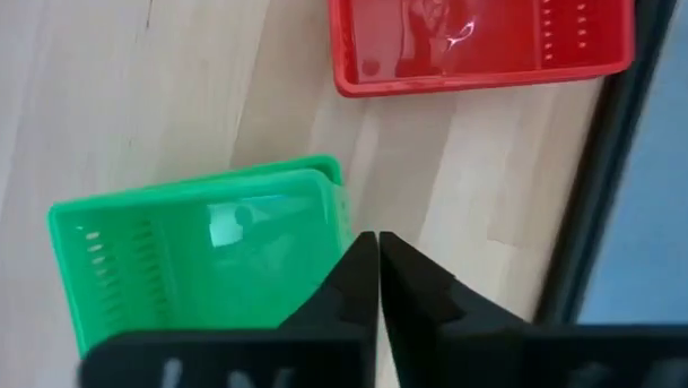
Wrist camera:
**Depth ordering question: the spot at (555, 154) in front of the spot at (428, 363) relative to the camera?
Options: Yes | No**
No

**What is the distance between the camera and the spot at (376, 46)?
Options: 238 millimetres | 469 millimetres | 922 millimetres | 1815 millimetres**
238 millimetres

**Determine the distance from the spot at (428, 363) to the spot at (451, 29).
Options: 232 millimetres | 477 millimetres | 984 millimetres**
232 millimetres

**What is the depth value of the spot at (350, 197)?
Options: 940 millimetres | 490 millimetres | 255 millimetres**
255 millimetres

**Tell me the distance from the camera to the spot at (105, 18).
Options: 141 millimetres | 236 millimetres | 397 millimetres**
236 millimetres

**the depth at the spot at (90, 86)?
Options: 163 millimetres | 239 millimetres**
239 millimetres

**Depth to the spot at (451, 29), please.
Options: 239 millimetres | 112 millimetres**
239 millimetres

